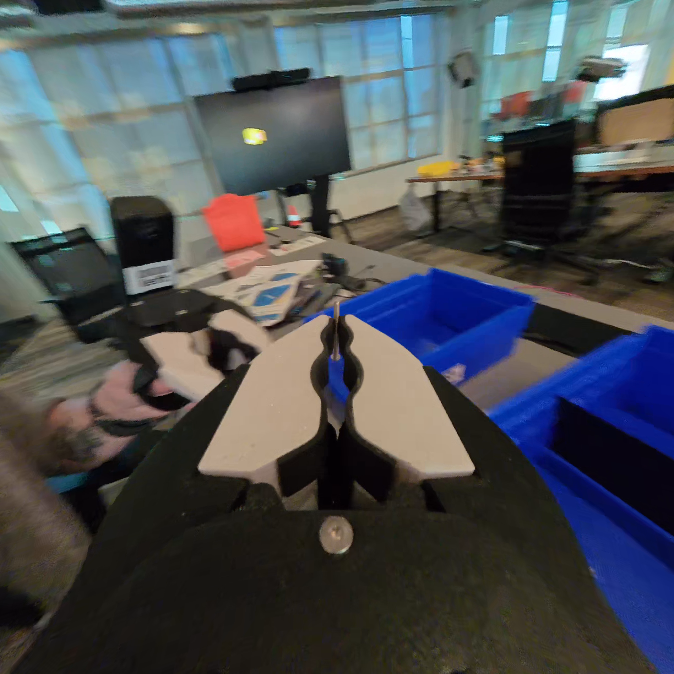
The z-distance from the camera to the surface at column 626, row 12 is 4.11 meters.
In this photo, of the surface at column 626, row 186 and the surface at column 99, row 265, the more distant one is the surface at column 99, row 265.
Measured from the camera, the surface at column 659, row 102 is 1.62 meters away.
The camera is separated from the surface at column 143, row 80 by 3.69 meters.
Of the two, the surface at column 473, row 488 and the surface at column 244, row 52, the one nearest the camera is the surface at column 473, row 488.
